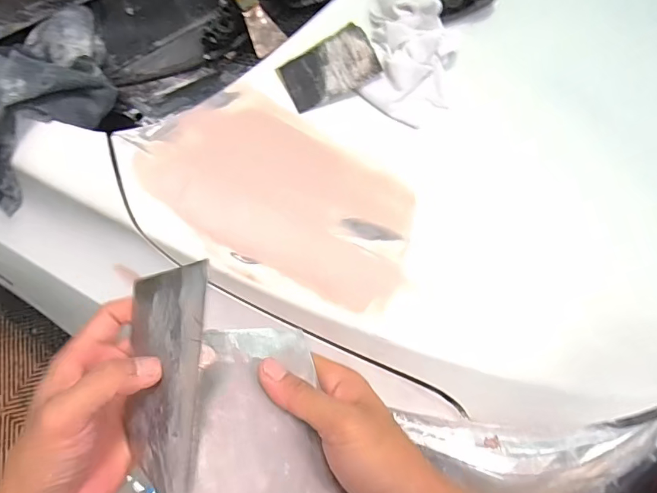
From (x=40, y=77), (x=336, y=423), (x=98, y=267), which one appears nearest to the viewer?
(x=336, y=423)

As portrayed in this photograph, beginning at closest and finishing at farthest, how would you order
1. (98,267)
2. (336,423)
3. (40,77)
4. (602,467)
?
(336,423) → (40,77) → (98,267) → (602,467)

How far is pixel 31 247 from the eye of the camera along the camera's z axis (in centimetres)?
54.8

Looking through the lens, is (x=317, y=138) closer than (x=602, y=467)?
Yes

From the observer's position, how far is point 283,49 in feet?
1.862

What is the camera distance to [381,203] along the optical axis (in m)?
0.540

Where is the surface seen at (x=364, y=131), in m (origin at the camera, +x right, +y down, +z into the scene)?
(0.044, -0.141, 0.557)

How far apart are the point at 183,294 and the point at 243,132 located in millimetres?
314

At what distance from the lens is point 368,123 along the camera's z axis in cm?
56.1

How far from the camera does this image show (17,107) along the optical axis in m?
0.456

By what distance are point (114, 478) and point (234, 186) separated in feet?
1.044

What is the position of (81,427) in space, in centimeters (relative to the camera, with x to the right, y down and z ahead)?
(-14.0, 10.3, 24.8)

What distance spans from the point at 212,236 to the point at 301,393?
265mm

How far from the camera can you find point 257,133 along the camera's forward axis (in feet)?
1.761

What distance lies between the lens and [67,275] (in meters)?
0.554

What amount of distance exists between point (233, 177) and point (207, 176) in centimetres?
3.0

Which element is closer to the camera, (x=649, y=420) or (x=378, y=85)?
(x=378, y=85)

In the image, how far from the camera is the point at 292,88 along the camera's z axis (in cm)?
55.6

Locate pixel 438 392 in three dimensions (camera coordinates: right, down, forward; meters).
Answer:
(0.134, 0.179, 0.565)

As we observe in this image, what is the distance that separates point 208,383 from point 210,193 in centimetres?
27.4

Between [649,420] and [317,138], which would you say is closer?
[317,138]

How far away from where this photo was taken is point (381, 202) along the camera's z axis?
0.541m

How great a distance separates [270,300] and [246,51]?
0.331 meters
